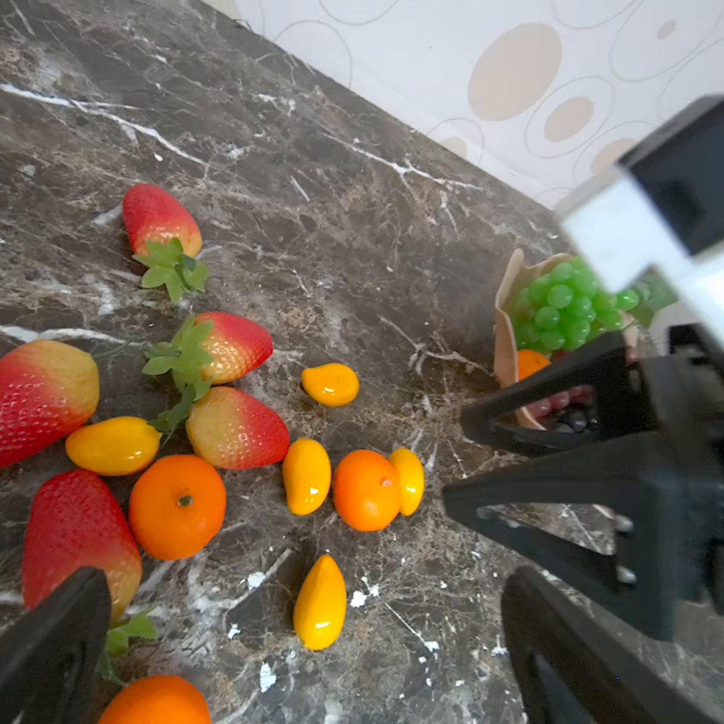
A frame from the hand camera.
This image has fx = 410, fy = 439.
Reply with right or left: which side of the largest strawberry @ (21, 405) is the loose kumquat on in the image?
right

I'm curious, is the loose kumquat narrower than 0.01m? Answer yes or no.
no

is the loose kumquat down or up from the largest strawberry @ (21, 405) in the photo? one word answer
down

